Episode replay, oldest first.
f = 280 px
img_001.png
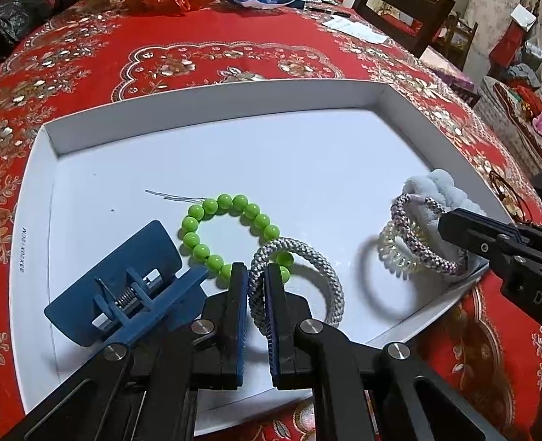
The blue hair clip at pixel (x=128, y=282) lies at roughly 0.100 m from the camera.
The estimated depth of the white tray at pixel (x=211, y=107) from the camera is 0.216 m.
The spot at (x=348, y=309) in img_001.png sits 0.153 m from the camera.
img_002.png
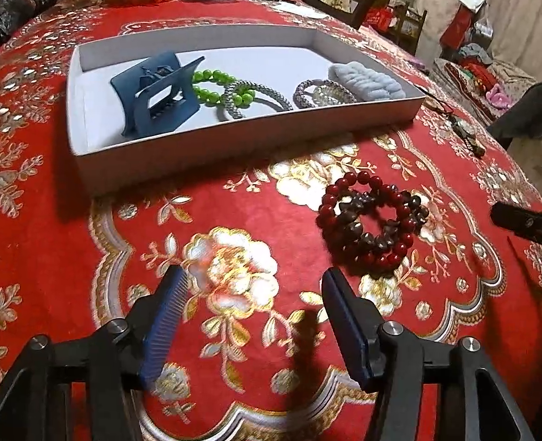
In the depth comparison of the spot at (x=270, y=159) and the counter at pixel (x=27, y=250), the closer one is the counter at pixel (x=27, y=250).
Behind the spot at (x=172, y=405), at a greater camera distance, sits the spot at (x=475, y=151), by 0.194 m.
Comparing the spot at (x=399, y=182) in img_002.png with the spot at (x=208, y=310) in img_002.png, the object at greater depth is the spot at (x=399, y=182) in img_002.png.
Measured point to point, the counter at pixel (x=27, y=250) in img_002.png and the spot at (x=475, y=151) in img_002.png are 0.444 m apart.
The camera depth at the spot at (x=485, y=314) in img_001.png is 0.165 m.
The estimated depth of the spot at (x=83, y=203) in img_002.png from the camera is 0.140 m.
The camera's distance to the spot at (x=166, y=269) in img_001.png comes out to 0.113 m.
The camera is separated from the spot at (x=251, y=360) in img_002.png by 0.112 m.
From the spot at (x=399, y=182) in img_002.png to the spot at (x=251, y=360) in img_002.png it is 0.173 m.
